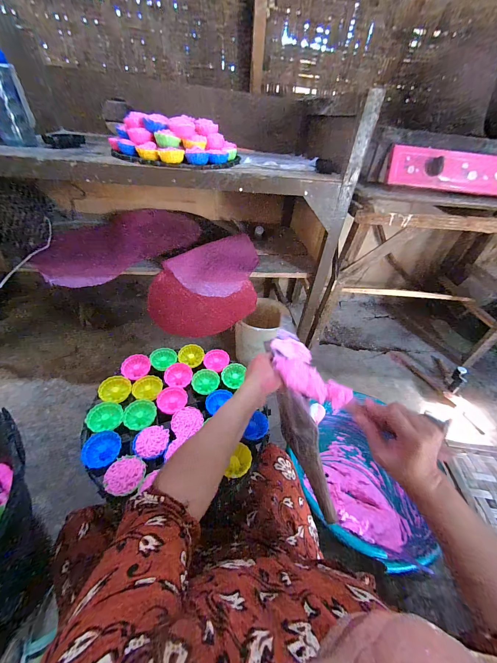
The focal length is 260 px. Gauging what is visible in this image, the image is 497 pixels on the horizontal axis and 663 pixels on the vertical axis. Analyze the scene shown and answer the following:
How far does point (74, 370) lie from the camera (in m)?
1.110

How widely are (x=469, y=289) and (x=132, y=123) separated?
1.671m

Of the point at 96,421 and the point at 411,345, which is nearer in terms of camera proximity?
the point at 96,421

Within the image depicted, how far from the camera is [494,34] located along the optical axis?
1007mm

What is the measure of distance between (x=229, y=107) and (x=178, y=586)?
144.1cm

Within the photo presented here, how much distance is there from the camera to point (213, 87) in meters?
1.044

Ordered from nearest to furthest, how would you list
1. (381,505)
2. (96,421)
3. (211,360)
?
(96,421) → (211,360) → (381,505)

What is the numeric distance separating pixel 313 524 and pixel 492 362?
121.5 cm

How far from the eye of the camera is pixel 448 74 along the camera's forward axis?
1083 millimetres

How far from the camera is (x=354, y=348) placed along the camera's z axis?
137.4 cm

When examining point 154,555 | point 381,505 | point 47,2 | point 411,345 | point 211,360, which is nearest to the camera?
point 154,555

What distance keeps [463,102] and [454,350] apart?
1133 millimetres

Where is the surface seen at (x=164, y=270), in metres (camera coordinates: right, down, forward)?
(-0.265, -0.192, 0.812)

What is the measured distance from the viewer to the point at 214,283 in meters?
0.829

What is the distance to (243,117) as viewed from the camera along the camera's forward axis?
3.546 ft

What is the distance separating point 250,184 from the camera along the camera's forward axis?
668mm

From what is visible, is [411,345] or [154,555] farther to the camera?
[411,345]

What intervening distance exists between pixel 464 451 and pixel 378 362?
1.877 ft

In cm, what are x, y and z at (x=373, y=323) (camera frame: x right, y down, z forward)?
(74.8, -4.9, 153.1)

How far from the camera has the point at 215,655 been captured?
17.1 cm

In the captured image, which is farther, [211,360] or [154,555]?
[211,360]

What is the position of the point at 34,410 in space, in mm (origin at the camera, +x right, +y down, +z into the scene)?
(-757, 281, 908)

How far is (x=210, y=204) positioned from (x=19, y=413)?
43.35 inches
